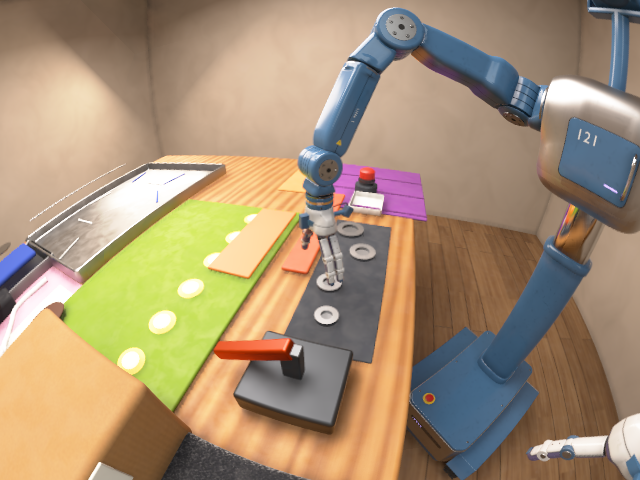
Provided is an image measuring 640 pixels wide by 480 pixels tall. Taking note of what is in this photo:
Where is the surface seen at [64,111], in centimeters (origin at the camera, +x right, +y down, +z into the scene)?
(-243.0, -122.2, 159.4)

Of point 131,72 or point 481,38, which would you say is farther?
point 131,72

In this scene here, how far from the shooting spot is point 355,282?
28.44 inches

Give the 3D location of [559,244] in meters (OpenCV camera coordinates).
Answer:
(0.675, 0.013, 0.568)

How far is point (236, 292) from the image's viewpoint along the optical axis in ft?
2.204

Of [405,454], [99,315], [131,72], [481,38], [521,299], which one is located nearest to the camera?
[99,315]

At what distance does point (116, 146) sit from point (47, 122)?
3.089 ft

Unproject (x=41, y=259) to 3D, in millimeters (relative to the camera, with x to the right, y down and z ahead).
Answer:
(-1201, 84, 746)

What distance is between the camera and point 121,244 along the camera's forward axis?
0.828 meters

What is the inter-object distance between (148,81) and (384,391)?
3.763 metres

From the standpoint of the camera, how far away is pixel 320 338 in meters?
0.570

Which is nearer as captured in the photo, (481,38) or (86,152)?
(481,38)

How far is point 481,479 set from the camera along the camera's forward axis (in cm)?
69.6

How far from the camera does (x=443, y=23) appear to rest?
1.611m

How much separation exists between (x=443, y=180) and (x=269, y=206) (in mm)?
1916

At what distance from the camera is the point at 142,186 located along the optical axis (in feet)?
4.385

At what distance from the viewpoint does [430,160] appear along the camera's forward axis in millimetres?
2313

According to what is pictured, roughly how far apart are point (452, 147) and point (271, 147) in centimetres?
176.5

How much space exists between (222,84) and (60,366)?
9.456 ft

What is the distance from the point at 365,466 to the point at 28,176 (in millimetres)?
3008

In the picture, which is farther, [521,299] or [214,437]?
[521,299]

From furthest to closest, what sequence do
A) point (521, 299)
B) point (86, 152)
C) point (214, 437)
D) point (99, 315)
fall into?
point (86, 152) → point (521, 299) → point (99, 315) → point (214, 437)

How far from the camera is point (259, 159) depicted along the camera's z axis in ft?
5.465
